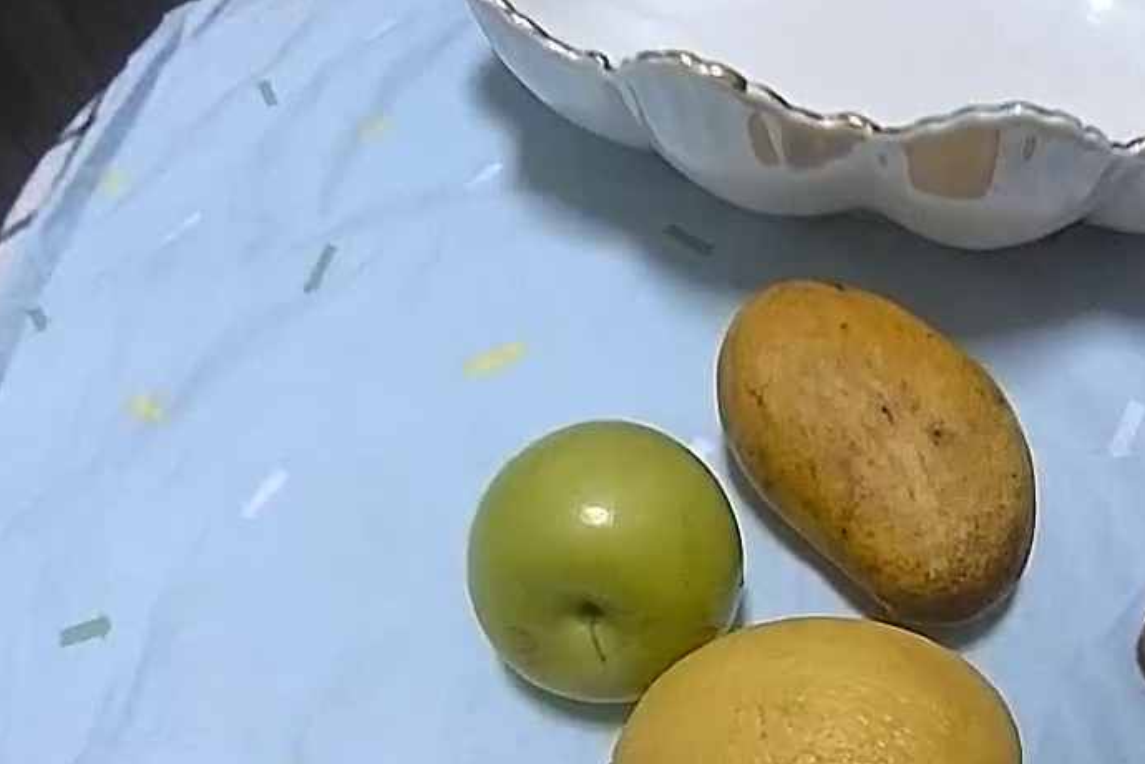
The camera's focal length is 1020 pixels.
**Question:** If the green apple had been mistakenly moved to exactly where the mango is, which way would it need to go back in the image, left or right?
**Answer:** left

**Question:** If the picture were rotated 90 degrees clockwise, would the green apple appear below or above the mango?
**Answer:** above

